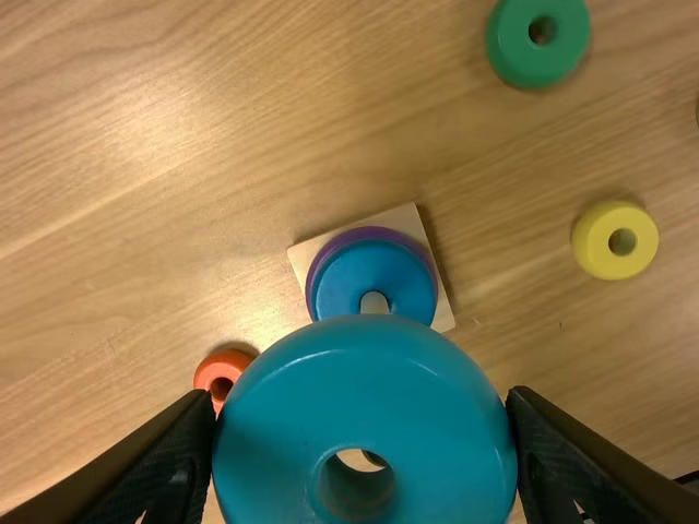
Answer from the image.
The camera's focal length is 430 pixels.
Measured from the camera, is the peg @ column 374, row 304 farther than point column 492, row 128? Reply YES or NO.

NO

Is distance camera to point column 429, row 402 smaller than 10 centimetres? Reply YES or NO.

YES

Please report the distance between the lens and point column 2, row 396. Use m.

approx. 0.305 metres

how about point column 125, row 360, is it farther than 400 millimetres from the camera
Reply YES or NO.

NO

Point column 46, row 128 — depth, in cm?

approx. 27.3 centimetres

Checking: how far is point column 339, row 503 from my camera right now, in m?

approx. 0.088 metres

